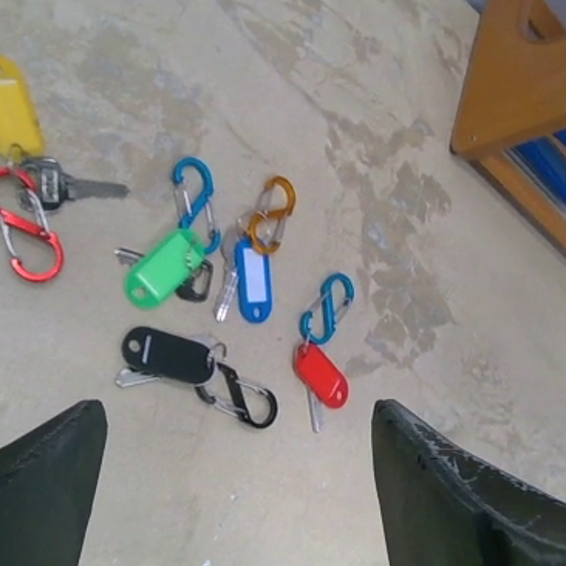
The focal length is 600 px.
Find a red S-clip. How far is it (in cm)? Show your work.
Pixel: (6, 220)
Edges: (2, 233), (44, 215)
Size in pixels = √((44 - 2)² + (233 - 215)²) = 46 px
Actual size ≈ 2.0 cm
Distance from the camera = focal length × actual size / size in pixels = 600 × 2.0 / 46 = 26.1 cm
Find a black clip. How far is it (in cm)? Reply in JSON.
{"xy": [237, 409], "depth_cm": 31.8}
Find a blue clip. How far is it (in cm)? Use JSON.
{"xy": [333, 313], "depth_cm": 36.5}
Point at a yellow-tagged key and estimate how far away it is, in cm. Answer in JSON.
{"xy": [0, 84], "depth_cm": 26.2}
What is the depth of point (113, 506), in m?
0.279
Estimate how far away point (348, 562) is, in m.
0.361
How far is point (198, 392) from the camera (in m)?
0.308
